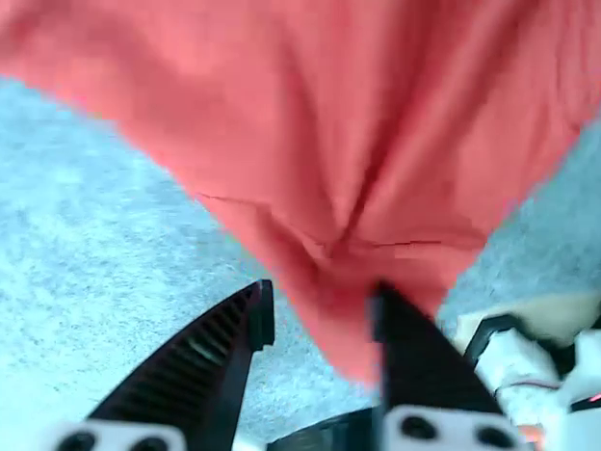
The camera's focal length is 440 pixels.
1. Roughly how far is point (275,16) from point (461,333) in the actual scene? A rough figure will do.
162 millimetres
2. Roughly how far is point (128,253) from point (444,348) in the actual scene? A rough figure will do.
150 millimetres
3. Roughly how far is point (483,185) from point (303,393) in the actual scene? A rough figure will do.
155 millimetres
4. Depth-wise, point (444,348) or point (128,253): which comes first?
point (444,348)
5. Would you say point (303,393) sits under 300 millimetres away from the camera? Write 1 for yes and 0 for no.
1
